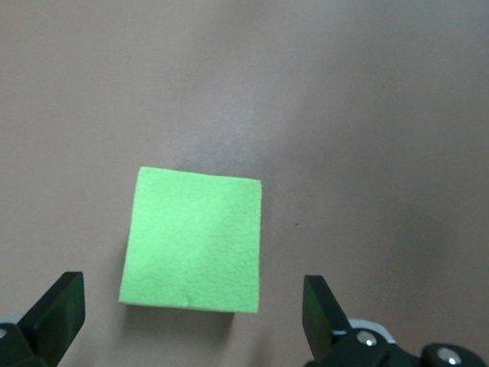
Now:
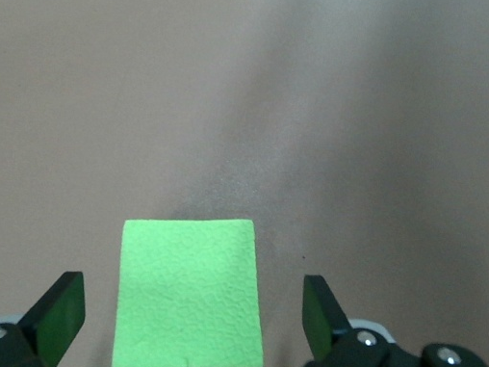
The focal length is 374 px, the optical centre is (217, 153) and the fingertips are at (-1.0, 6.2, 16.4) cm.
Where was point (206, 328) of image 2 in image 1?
[209, 273]
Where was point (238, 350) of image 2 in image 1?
[236, 295]
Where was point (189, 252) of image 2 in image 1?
[199, 203]
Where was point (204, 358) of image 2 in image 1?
[205, 299]
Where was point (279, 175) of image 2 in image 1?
[282, 146]
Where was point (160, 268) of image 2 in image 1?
[171, 214]
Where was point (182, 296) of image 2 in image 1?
[189, 242]
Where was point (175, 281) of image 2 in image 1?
[184, 228]
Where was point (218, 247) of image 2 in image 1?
[226, 201]
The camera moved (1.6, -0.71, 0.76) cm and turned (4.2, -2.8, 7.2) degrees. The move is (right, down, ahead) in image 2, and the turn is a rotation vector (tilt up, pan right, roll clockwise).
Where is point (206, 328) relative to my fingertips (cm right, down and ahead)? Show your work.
Match in image 1: (209, 273)
Lens distortion: small
Without the rotation = (209, 273) rotated by (-4.2, 2.8, -7.2) degrees = (245, 303)
Disparity in x = 245 - 206 = 39 px
Pixels from centre = 245 - 217 = 28 px
Depth = (focal length · move right - pixels from centre · move ahead) / disparity = (374 · 1.6 - 28 · 0.76) / 39 = (598.4 - 21.28) / 39 = 577.12 / 39 = 14.8 cm
Right of the camera = (x - centre x) · depth / focal length = (206 - 217) · 14.8 / 374 = -0.4 cm
Down from the camera = (y - centre y) · depth / focal length = (328 - 153) · 14.8 / 374 = 6.9 cm
Offset = (right, down, depth) - fingertips = (-0.4, 6.9, 14.8) - (-1.0, 6.2, 16.4) = (0.6, 0.7, -1.6) cm
Would closing now pinch that exact spot? yes
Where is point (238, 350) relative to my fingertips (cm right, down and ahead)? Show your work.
Match in image 1: (236, 295)
Lens distortion: small
Without the rotation = (236, 295) rotated by (-4.2, 2.8, -7.2) degrees = (275, 323)
Disparity in x = 275 - 238 = 37 px
Pixels from centre = 275 - 217 = 58 px
Depth = (focal length · move right - pixels from centre · move ahead) / disparity = (374 · 1.6 - 58 · 0.76) / 37 = (598.4 - 44.08) / 37 = 554.32 / 37 = 15.0 cm
Right of the camera = (x - centre x) · depth / focal length = (238 - 217) · 15.0 / 374 = 0.8 cm
Down from the camera = (y - centre y) · depth / focal length = (350 - 153) · 15.0 / 374 = 7.9 cm
Offset = (right, down, depth) - fingertips = (0.8, 7.9, 15.0) - (-1.0, 6.2, 16.4) = (1.8, 1.7, -1.4) cm
Would closing now pinch that exact spot? maybe
